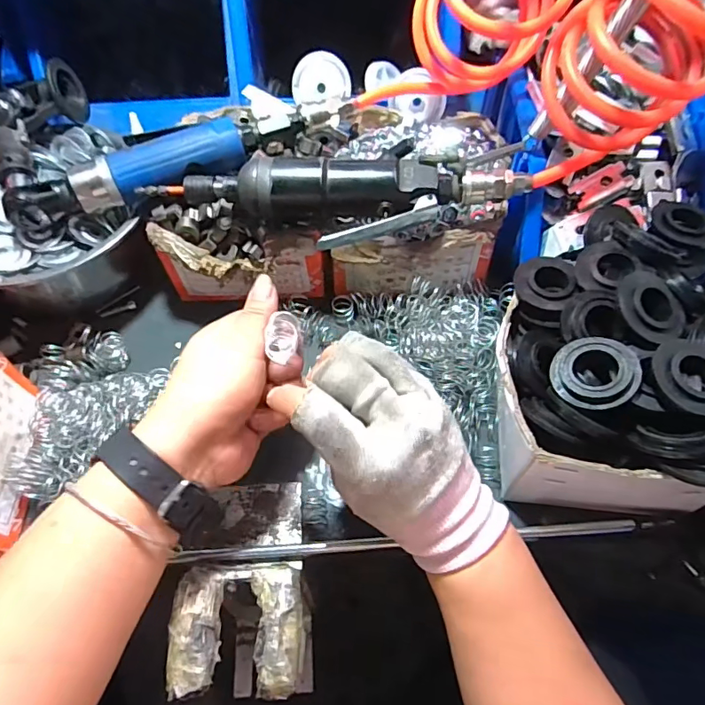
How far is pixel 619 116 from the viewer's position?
32.1 centimetres

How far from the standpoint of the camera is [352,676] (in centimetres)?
75.2

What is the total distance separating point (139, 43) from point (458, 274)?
0.462 metres

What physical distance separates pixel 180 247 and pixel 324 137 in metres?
0.154

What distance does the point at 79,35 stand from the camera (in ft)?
1.885

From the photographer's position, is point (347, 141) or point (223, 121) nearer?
point (223, 121)

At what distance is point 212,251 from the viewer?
403 mm

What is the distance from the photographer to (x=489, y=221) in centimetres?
39.0

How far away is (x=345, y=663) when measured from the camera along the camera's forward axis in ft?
2.501

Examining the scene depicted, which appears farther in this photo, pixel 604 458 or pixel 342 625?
pixel 342 625

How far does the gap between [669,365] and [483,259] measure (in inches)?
6.79

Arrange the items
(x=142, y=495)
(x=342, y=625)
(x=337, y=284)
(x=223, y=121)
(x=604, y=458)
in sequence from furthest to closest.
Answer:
1. (x=342, y=625)
2. (x=337, y=284)
3. (x=223, y=121)
4. (x=604, y=458)
5. (x=142, y=495)

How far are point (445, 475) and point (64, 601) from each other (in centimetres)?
19.1

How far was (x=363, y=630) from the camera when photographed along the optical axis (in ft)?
2.583

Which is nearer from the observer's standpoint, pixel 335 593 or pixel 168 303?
pixel 168 303

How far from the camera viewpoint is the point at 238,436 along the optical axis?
0.912ft

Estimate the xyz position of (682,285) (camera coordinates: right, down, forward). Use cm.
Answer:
(20.5, -3.9, 31.4)

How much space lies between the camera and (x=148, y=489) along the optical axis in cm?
24.1

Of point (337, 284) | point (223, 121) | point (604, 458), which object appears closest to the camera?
point (604, 458)

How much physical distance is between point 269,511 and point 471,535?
14.2cm

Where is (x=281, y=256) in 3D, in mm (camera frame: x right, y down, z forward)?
(-55, -71, 395)

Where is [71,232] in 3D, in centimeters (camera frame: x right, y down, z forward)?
(-21.1, -8.7, 38.4)
